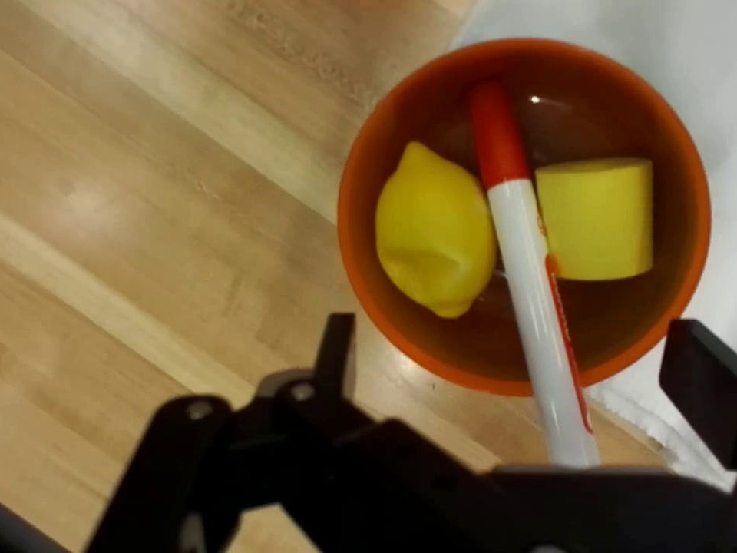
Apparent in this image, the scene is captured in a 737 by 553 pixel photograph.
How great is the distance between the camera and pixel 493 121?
19.3 cm

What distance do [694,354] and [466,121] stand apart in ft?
0.392

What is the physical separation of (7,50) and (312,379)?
0.872 feet

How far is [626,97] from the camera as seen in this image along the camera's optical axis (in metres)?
0.172

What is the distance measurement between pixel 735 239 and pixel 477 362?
0.381ft

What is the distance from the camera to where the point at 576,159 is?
0.212 metres

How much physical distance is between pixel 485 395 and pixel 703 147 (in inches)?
5.73

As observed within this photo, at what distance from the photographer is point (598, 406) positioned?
26.1cm

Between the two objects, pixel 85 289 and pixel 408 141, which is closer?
pixel 408 141

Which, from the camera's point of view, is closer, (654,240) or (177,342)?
(654,240)

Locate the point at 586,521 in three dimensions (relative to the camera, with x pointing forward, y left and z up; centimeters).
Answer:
(8.1, -3.2, -3.6)

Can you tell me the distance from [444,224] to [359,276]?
0.038 m

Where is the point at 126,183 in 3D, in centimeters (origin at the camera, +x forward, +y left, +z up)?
(29.0, 12.0, 4.6)

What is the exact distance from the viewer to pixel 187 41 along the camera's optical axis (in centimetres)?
25.9

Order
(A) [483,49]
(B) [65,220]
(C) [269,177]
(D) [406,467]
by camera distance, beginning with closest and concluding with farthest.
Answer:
(D) [406,467] → (A) [483,49] → (C) [269,177] → (B) [65,220]

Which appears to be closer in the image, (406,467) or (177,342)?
(406,467)

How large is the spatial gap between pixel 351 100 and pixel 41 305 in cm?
21.5

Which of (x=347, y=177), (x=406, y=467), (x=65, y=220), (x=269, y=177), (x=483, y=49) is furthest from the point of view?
(x=65, y=220)

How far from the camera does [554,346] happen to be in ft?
0.604

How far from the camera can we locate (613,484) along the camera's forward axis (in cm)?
8.9

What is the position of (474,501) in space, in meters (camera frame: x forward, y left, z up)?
(0.077, -0.015, -0.031)

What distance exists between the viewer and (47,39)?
27.7 cm

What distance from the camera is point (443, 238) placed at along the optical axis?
0.192 metres
